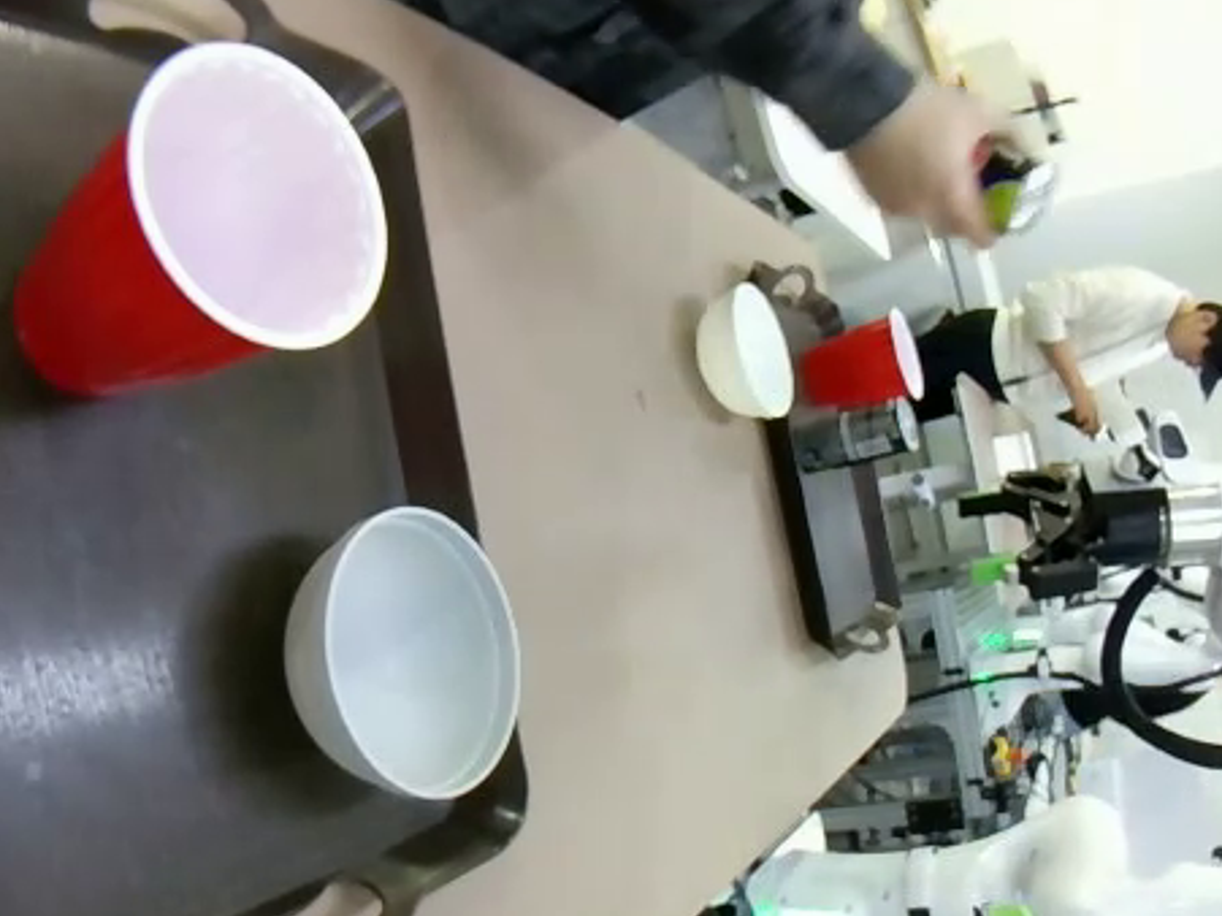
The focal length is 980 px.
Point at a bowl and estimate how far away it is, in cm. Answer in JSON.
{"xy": [405, 649], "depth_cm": 42.3}
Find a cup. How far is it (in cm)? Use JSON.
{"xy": [207, 212], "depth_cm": 29.6}
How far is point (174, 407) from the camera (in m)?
0.355
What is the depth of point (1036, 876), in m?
0.979
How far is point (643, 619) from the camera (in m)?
0.681
